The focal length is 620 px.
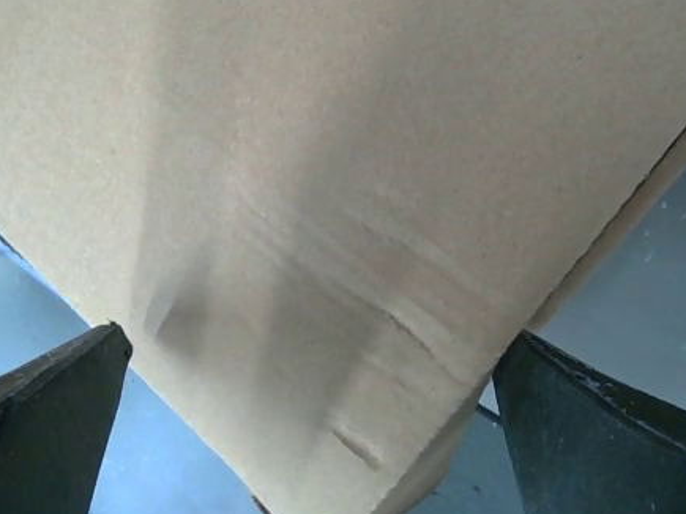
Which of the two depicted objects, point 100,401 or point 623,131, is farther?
point 100,401

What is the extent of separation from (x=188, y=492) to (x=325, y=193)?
407mm

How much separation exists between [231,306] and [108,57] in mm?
67

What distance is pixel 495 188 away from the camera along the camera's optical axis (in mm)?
117

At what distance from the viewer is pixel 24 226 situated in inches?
6.83

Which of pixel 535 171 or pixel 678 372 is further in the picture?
pixel 678 372

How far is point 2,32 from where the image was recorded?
16.1 cm

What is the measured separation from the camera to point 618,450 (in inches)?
3.53

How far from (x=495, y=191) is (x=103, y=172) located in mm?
97

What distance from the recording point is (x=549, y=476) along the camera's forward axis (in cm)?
11.4

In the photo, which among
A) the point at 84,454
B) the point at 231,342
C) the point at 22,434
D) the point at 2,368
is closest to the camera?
the point at 22,434

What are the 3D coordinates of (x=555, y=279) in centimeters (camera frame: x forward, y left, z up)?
(11.7, -4.0, -0.4)

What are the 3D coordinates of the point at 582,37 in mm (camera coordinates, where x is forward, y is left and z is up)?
(106, -41, 37)

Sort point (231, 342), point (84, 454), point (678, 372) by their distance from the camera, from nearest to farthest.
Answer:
point (84, 454) → point (231, 342) → point (678, 372)

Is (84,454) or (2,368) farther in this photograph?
(2,368)

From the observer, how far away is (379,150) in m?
0.123

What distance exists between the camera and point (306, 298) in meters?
0.137

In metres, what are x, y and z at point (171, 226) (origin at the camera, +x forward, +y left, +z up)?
(0.148, 0.042, 0.007)

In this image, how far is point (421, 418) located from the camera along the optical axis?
0.132 m

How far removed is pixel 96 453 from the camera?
0.129 meters

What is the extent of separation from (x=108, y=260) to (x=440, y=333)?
89 millimetres

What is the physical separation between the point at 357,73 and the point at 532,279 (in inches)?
2.06

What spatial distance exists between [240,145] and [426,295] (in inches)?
2.04
